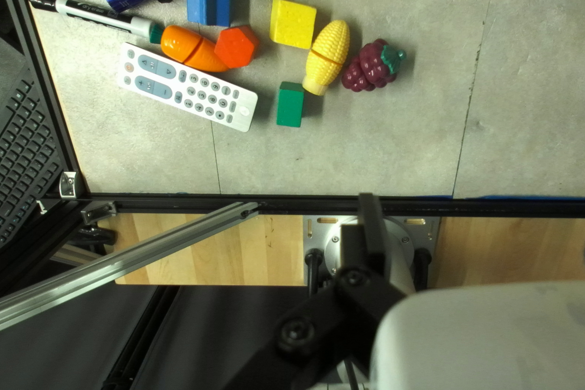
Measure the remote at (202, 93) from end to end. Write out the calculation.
True size ≈ 14.8 cm
Opposite edges: (120, 63), (253, 113)
Size in pixels = sqrt((253 - 120)^2 + (113 - 63)^2) = 142 px
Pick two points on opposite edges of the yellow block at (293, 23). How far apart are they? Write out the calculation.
True size ≈ 4.3 cm
Opposite edges: (271, 20), (313, 27)
Size in pixels = sqrt((313 - 271)^2 + (27 - 20)^2) = 43 px
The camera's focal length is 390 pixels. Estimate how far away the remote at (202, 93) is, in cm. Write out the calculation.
Distance = focal length * true size / size in pixels = 390 * 14.8 / 142 = 40.6 cm
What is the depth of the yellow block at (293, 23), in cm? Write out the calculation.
Distance = focal length * true size / size in pixels = 390 * 4.3 / 43 = 39.0 cm
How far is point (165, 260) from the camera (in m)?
0.56
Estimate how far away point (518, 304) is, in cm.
7.7
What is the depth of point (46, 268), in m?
0.49
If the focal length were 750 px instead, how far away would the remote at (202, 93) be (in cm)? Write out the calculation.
Distance = focal length * true size / size in pixels = 750 * 14.8 / 142 = 78.2 cm
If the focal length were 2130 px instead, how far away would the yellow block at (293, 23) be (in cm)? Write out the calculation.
Distance = focal length * true size / size in pixels = 2130 * 4.3 / 43 = 213.0 cm
